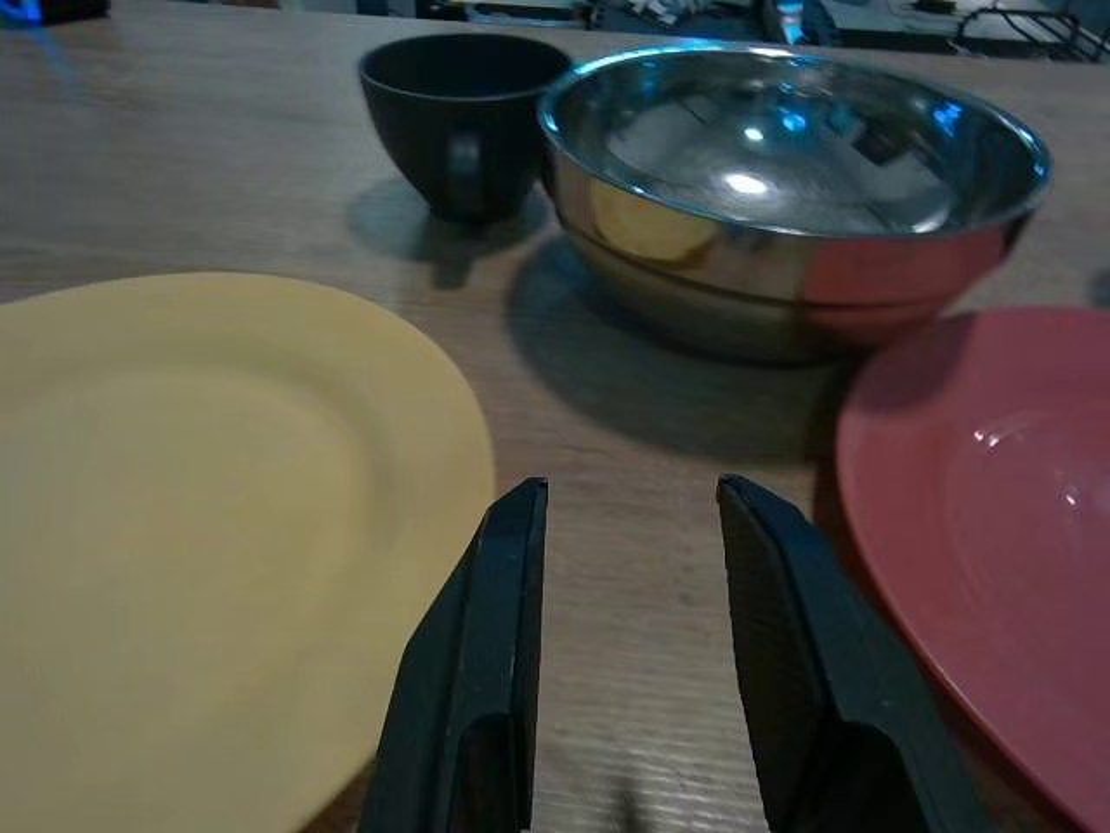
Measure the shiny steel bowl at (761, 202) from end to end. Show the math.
Physical size ≈ 13.9 cm
Opposite edges: (553, 162), (1008, 251)
Apparent size = √((1008 - 553)² + (251 - 162)²) = 464 px
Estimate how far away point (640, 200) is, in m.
0.210
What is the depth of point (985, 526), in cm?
19.1
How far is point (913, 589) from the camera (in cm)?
16.8
